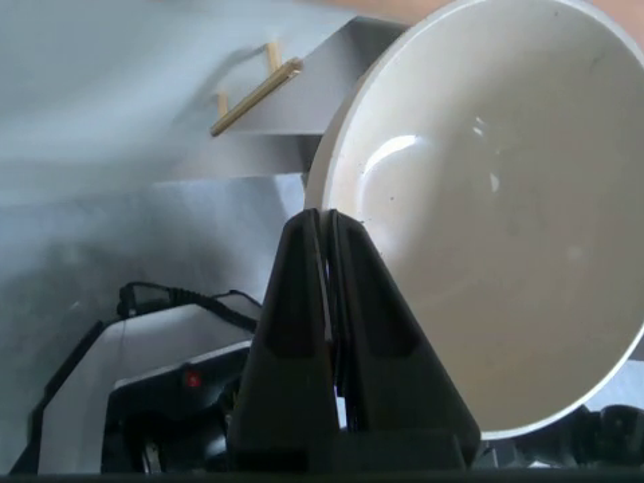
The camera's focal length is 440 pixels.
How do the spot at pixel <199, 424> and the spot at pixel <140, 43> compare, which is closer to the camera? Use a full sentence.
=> Weighing the spot at pixel <199, 424> against the spot at pixel <140, 43> for camera distance, the nearer is the spot at pixel <140, 43>.
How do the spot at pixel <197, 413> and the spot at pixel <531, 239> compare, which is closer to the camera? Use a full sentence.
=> Weighing the spot at pixel <197, 413> against the spot at pixel <531, 239> for camera distance, the nearer is the spot at pixel <531, 239>.
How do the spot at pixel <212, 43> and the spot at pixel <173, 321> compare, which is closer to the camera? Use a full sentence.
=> Weighing the spot at pixel <212, 43> against the spot at pixel <173, 321> for camera distance, the nearer is the spot at pixel <212, 43>.
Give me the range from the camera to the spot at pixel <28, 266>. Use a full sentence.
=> The spot at pixel <28, 266> appears at a camera distance of 760 mm.
